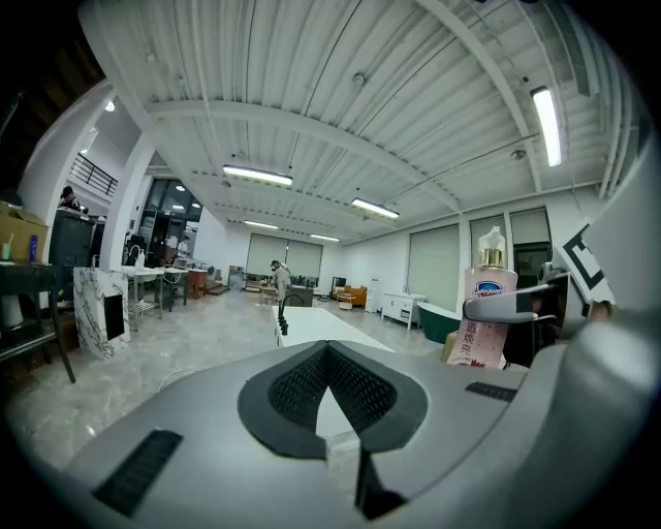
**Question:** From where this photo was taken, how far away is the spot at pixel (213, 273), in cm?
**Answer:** approximately 529.5 cm

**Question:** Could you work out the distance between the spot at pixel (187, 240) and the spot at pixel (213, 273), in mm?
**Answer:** approximately 1791 mm

